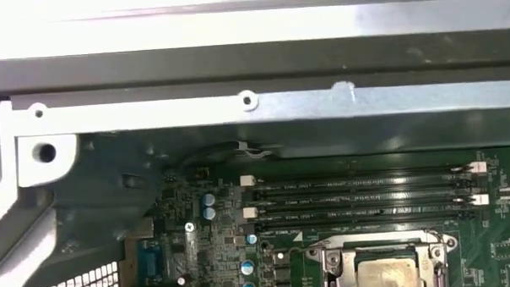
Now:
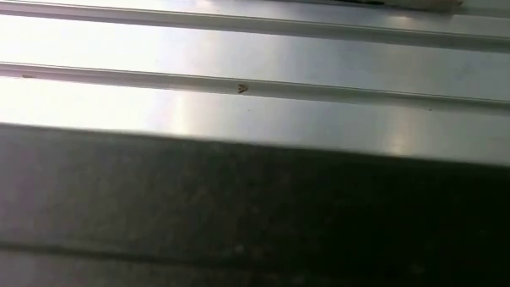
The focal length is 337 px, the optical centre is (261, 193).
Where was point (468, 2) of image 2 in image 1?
out of view
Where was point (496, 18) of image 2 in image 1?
out of view
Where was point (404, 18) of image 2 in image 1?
out of view
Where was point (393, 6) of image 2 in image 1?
out of view
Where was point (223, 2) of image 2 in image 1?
out of view
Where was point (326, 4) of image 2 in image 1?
out of view
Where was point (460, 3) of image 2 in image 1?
out of view
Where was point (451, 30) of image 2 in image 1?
out of view
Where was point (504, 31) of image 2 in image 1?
out of view
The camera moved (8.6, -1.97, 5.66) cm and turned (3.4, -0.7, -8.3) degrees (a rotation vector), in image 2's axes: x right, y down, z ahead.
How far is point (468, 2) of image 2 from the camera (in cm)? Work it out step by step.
In image 1: out of view, so can't triangulate
Estimated depth ≈ 20.4 cm
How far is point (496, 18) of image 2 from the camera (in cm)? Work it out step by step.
In image 1: out of view, so can't triangulate
Estimated depth ≈ 20.3 cm
